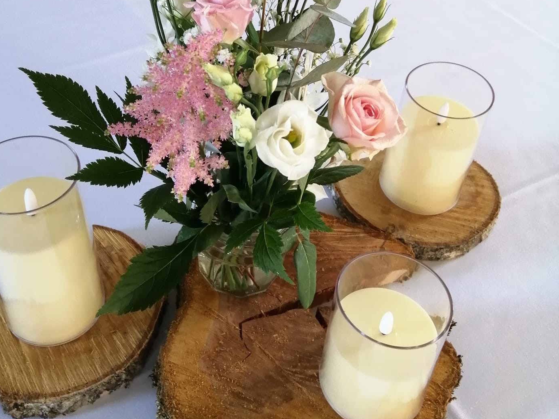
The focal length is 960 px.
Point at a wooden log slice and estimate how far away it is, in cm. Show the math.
Location: (275, 382)
Opposite edges: (154, 374), (451, 389)
Span in the image = √((451 − 154)² + (389 − 374)²) = 297 px
True span ≈ 23.3 cm
Distance from the camera = focal length × true span / span in the image = 960 × 23.3 / 297 = 75.3 cm
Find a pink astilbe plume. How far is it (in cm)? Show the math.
Location: (181, 113)
Opposite edges: (179, 197), (182, 47)
Span in the image = √((182 − 179)² + (197 − 47)²) = 150 px
True span ≈ 9.5 cm
Distance from the camera = focal length × true span / span in the image = 960 × 9.5 / 150 = 60.8 cm
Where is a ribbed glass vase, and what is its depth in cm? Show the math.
Location: (233, 269)
Opposite edges: (199, 254), (269, 284)
Span in the image = √((269 − 199)² + (284 − 254)²) = 76 px
True span ≈ 6.4 cm
Distance from the camera = focal length × true span / span in the image = 960 × 6.4 / 76 = 80.8 cm
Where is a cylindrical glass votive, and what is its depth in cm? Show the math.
Location: (36, 238)
Opposite edges: (12, 139), (61, 342)
Span in the image = √((61 − 12)² + (342 − 139)²) = 209 px
True span ≈ 16.2 cm
Distance from the camera = focal length × true span / span in the image = 960 × 16.2 / 209 = 74.4 cm
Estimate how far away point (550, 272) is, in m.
0.89
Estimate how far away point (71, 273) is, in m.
0.74
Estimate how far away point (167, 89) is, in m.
0.60
